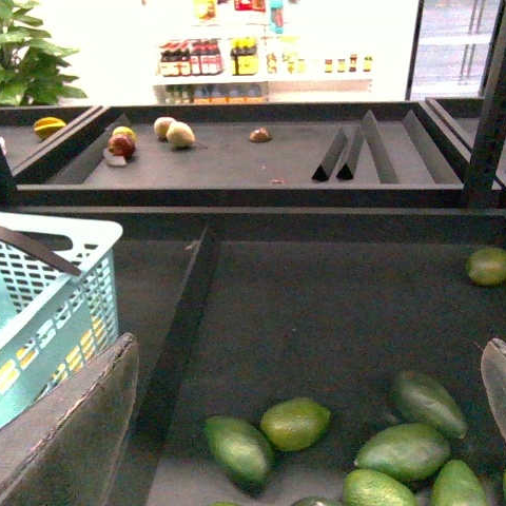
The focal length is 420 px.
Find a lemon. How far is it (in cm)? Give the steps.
Position in the image: (297, 422)
Edges: (273, 444), (315, 402)
Size in pixels = √((315 - 273)² + (444 - 402)²) = 59 px
Actual size ≈ 7.0 cm
Distance from the camera = focal length · actual size / size in pixels = 420 · 7.0 / 59 = 49.8 cm
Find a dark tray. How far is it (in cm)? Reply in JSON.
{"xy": [313, 303], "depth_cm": 73.7}
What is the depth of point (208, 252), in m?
0.821
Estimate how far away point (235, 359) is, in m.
0.633
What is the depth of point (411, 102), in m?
1.567
